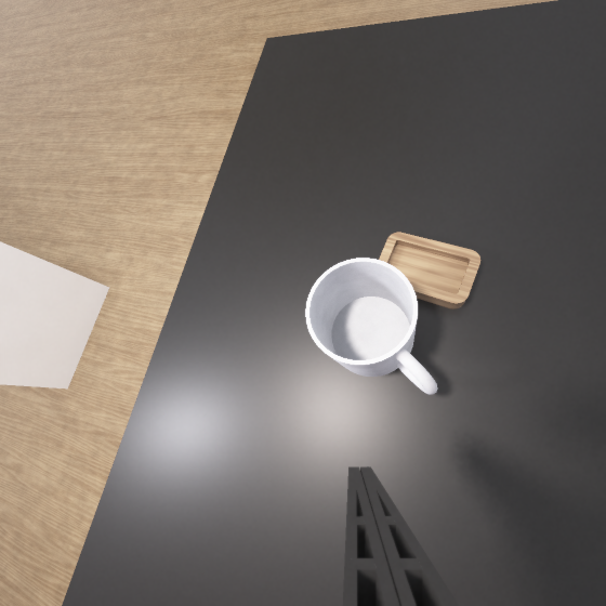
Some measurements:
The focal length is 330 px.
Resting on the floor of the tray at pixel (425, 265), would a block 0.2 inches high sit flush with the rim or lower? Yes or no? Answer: yes
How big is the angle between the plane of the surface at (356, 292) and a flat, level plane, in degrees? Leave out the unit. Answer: 90
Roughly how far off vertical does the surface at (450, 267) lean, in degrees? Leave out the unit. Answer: 90
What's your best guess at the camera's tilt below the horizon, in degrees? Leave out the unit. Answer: 66
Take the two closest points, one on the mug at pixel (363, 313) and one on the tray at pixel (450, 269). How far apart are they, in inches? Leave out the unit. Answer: 0.4
